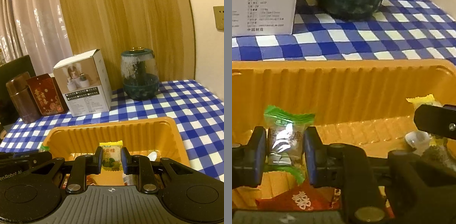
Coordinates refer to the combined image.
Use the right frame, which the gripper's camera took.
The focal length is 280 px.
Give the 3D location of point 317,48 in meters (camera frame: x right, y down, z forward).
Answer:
(-0.036, -0.087, 0.380)

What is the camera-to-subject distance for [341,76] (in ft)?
0.882

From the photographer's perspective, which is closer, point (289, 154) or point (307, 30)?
point (289, 154)

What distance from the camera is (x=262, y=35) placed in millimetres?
371

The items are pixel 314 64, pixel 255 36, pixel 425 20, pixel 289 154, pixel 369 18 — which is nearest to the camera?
pixel 289 154

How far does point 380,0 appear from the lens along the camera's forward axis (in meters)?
0.447

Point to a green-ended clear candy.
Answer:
(285, 132)

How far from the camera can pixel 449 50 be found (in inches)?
19.07

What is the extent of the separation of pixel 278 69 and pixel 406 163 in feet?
0.571

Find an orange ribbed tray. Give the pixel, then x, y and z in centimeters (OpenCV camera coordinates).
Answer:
[332, 70], at (-1.0, -3.8, 26.2)

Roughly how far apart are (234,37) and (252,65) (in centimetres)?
15.0

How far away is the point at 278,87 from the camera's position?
250 mm

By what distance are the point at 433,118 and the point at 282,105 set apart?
0.461ft

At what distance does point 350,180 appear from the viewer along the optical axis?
8.3 centimetres

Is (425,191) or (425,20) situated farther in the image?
(425,20)

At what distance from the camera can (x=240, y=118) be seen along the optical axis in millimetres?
247

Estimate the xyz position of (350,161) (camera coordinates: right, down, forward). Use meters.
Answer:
(0.002, 0.017, 0.096)

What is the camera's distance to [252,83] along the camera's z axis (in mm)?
239

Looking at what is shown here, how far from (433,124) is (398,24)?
352 millimetres
